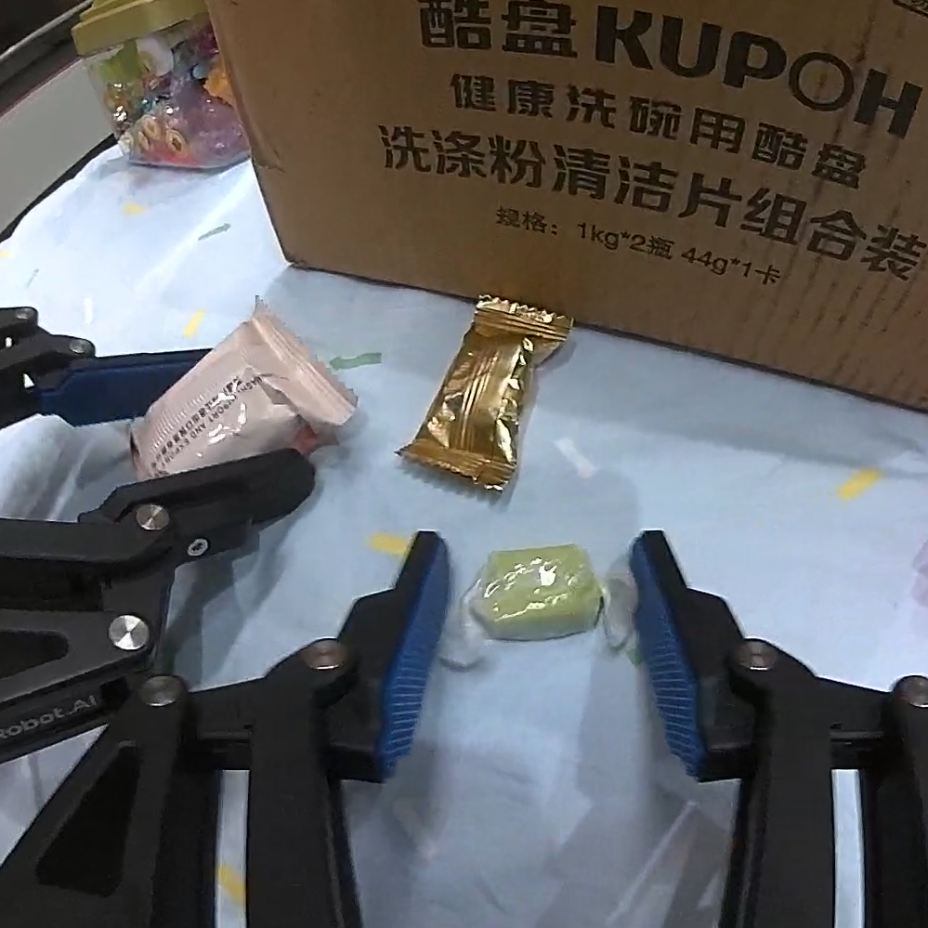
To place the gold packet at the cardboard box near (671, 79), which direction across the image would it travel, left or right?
Right
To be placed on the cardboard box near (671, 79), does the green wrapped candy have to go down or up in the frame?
Up
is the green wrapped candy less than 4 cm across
Yes
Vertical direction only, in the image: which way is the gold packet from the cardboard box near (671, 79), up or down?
Down
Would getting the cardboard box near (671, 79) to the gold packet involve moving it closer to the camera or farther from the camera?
Farther
